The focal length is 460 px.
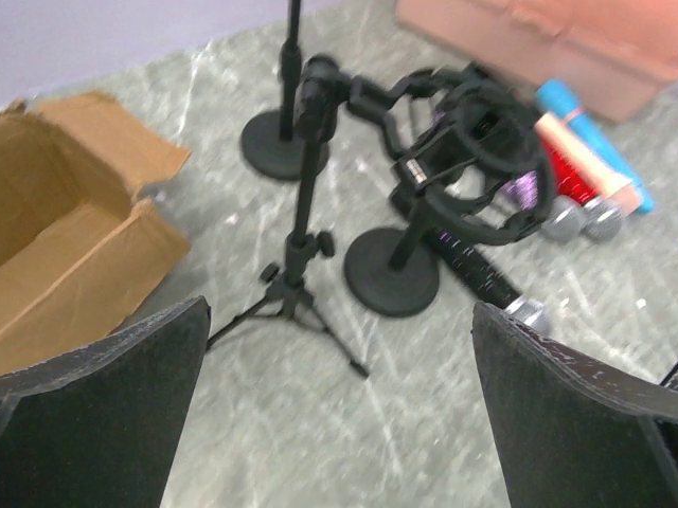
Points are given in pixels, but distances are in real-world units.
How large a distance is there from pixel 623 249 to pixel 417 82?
0.499 metres

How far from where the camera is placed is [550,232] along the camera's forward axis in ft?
1.845

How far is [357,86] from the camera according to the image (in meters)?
0.202

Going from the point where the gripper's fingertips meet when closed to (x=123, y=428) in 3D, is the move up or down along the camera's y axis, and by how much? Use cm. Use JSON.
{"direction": "down", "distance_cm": 1.8}

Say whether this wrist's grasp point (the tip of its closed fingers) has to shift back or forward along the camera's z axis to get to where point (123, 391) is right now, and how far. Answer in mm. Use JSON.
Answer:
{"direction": "back", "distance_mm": 52}

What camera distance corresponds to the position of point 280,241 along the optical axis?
513mm

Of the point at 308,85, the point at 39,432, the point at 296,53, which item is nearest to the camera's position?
the point at 39,432

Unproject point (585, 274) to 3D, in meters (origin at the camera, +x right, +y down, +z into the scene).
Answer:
(0.307, 0.026, 0.555)

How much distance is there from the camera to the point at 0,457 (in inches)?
2.56

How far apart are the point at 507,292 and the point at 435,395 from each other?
0.132 m

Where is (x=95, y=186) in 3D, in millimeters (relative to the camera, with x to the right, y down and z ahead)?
(-236, -65, 453)

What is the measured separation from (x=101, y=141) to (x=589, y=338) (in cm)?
53.5

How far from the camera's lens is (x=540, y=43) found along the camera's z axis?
64.1cm

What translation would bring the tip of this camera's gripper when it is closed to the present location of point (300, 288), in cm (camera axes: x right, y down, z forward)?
(-3.2, 1.1, 23.9)

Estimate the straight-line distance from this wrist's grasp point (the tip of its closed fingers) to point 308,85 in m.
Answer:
0.104

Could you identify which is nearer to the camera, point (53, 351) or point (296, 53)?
point (53, 351)

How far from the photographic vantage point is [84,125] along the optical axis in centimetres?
38.6

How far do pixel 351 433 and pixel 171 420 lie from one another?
333 mm

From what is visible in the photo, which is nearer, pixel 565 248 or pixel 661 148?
pixel 565 248

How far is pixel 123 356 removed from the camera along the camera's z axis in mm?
97

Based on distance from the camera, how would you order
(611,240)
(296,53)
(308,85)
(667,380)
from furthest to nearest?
1. (611,240)
2. (667,380)
3. (296,53)
4. (308,85)

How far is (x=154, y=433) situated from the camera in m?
0.112

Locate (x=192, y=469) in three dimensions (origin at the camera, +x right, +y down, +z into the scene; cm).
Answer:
(-12.5, 18.5, 39.3)

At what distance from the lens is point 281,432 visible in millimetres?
417

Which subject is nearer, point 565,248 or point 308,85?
point 308,85

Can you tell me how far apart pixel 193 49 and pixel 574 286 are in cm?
59.1

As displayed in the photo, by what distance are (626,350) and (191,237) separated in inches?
20.01
